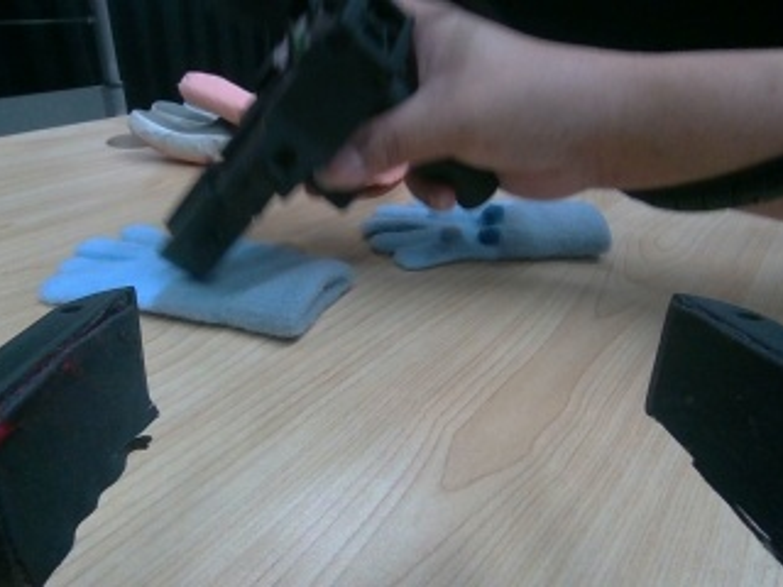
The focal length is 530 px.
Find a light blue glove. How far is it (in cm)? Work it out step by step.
Location: (515, 228)
Edges: (368, 237), (608, 227)
Size in the image = √((608 − 368)² + (237 − 227)²) = 240 px
True size ≈ 13.0 cm
Distance from the camera = focal length × true size ÷ size in the image = 530 × 13.0 ÷ 240 = 28.7 cm
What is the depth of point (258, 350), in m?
0.212
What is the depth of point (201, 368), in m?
0.202
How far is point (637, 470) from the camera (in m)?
0.167
